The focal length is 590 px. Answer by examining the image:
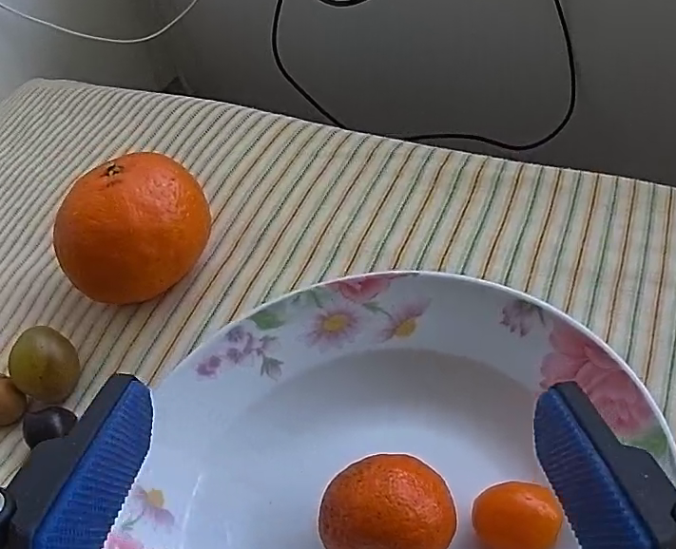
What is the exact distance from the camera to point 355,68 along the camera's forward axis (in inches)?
19.38

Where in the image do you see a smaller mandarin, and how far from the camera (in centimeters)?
[514, 521], 15.7 centimeters

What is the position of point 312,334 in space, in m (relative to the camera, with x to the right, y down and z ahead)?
(-0.009, 0.021, 0.208)

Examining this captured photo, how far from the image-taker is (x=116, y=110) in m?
0.37

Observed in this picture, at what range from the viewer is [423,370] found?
20.2 cm

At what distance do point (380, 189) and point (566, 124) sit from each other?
24.7 cm

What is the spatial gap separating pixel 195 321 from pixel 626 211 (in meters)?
0.20

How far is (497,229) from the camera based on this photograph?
0.26 meters

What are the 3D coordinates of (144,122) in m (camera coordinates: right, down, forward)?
(-0.125, -0.098, 0.356)

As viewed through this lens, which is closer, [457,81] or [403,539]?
[403,539]

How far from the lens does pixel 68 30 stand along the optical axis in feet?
1.54

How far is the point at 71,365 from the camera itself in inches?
9.06

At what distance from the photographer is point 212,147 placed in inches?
12.69

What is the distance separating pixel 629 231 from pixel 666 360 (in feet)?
0.22

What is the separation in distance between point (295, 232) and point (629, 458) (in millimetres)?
210

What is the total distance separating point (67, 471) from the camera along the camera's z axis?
79 mm

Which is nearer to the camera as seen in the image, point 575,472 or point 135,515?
point 575,472

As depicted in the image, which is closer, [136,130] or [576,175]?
[576,175]

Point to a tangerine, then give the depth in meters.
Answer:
(385,517), 0.148 meters
